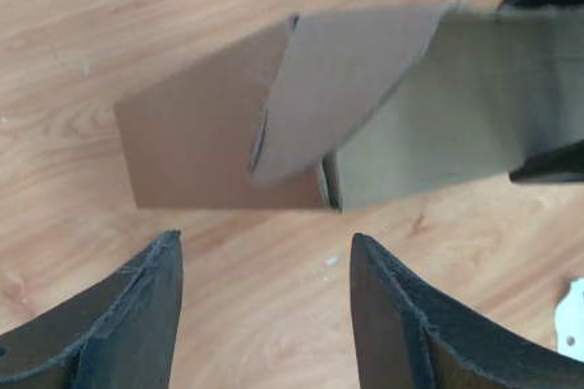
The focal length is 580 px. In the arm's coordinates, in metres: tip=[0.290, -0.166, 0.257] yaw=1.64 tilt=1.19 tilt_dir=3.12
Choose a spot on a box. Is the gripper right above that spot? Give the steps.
Box: at (364, 107)
Where the gripper would land: (187, 307)
Offset right in the image: about 0.017 m
Offset up in the image: about 0.028 m
Image right, in the arm's axes = (cos(yaw), sin(yaw)) = (cos(1.64), sin(1.64)) = (-0.069, 0.998)
Image up, in the arm's axes = (-sin(yaw), cos(yaw)) = (-0.998, -0.069)
Move = offset right * image right + offset up * image up = 0.017 * (-0.069, 0.998) + 0.028 * (-0.998, -0.069) = (-0.029, 0.015) m
Goal = tip + move = (0.290, -0.166) + (-0.029, 0.015) = (0.261, -0.151) m
Distance to move = sqrt((-0.029)^2 + 0.015^2) = 0.033 m
Lined up (within 0.02 m)? 0.033 >= 0.02, so no
